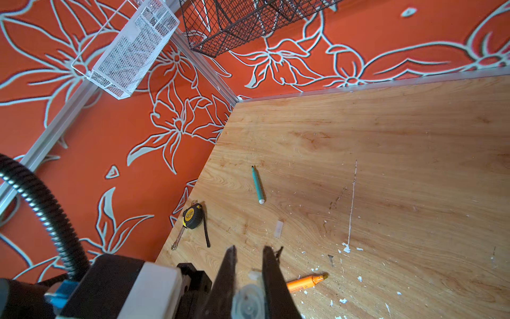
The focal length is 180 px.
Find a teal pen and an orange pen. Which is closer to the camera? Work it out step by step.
Teal pen: at (254, 172), depth ≈ 54.6 cm
Orange pen: at (309, 281), depth ≈ 33.1 cm
Depths: 33.1 < 54.6
Answer: orange pen
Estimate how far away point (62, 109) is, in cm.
46.7
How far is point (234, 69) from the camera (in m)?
0.687
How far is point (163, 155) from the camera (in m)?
0.672
